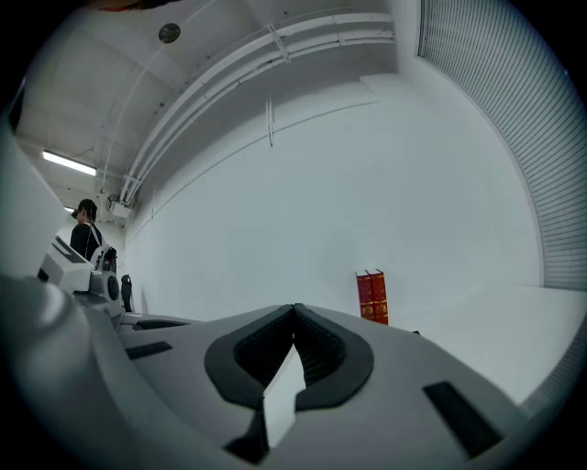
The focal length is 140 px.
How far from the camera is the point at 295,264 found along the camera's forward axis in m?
0.744

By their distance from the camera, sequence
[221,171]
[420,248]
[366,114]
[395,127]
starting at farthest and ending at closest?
[221,171] > [366,114] > [395,127] > [420,248]

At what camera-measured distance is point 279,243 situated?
0.798 metres

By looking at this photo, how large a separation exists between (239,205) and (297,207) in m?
0.452

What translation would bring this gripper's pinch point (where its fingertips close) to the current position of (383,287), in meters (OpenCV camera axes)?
(0.332, 0.137, 0.326)

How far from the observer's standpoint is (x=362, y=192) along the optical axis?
2.181 feet

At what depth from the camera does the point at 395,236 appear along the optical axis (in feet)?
1.897

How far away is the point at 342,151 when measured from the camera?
73.4 centimetres

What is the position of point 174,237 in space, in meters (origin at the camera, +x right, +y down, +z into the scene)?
(-1.354, 0.025, 1.294)

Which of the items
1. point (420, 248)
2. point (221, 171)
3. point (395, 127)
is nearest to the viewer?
point (420, 248)

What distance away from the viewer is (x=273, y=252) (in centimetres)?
80.3

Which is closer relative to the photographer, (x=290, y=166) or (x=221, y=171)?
(x=290, y=166)

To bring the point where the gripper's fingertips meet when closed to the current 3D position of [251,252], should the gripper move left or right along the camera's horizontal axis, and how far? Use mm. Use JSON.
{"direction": "left", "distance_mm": 262}

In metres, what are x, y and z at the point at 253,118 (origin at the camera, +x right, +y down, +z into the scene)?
(-0.400, -1.157, 1.114)

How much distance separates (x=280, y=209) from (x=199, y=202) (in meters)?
0.916

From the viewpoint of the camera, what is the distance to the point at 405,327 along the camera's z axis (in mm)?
489

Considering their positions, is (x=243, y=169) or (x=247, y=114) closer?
(x=243, y=169)

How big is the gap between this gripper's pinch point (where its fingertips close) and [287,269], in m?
0.666

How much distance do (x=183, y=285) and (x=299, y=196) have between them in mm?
1385

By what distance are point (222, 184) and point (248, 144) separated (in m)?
0.415

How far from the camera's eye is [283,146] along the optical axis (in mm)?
896

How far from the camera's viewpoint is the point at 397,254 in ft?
1.851

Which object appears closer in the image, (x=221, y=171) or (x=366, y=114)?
(x=366, y=114)

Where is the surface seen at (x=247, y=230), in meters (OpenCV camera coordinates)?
(-0.311, -0.028, 0.898)

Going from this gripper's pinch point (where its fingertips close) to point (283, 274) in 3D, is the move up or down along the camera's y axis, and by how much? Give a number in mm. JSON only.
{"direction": "down", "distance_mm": 166}

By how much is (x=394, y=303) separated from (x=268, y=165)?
3.671ft

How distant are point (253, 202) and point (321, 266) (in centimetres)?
60.8
